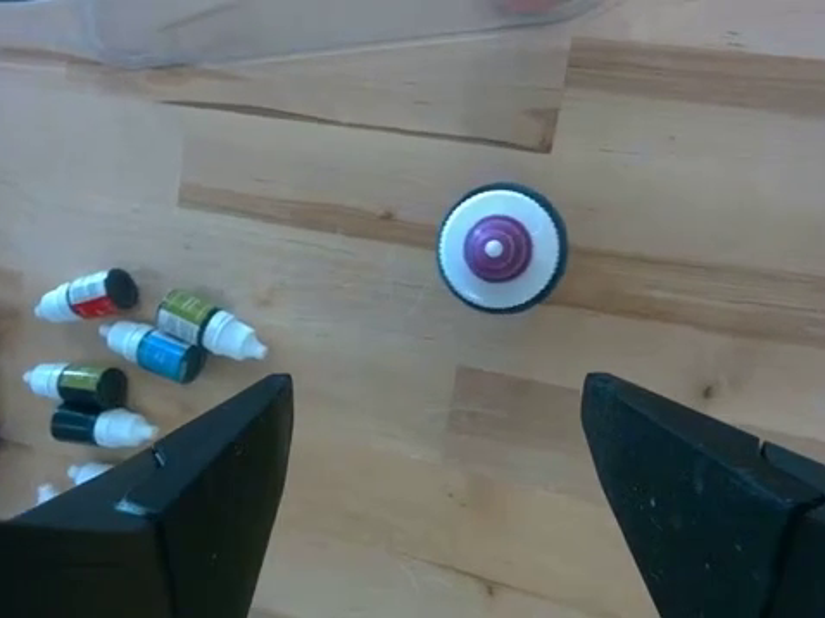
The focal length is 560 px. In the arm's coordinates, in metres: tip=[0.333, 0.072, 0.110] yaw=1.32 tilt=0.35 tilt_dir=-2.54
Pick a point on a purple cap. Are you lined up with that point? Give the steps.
Purple cap: at (497, 239)
Spot straight below the gripper: (505, 319)
Offset right in the picture: about 0.006 m
Offset up in the picture: about 0.033 m
Picture right, in the arm's axes = (cos(yaw), sin(yaw)) = (cos(1.32), sin(1.32)) = (0.248, 0.969)
Picture up, in the arm's axes = (-sin(yaw), cos(yaw)) = (-0.969, 0.248)
Move = offset right * picture right + offset up * picture up = 0.006 * (0.248, 0.969) + 0.033 * (-0.969, 0.248) = (-0.030, 0.014) m
Target = tip + move = (0.333, 0.072) + (-0.030, 0.014) = (0.303, 0.086) m
Length of the move = sqrt((-0.030)^2 + 0.014^2) = 0.033 m
Lined up (within 0.02 m)? 0.033 >= 0.02, so no
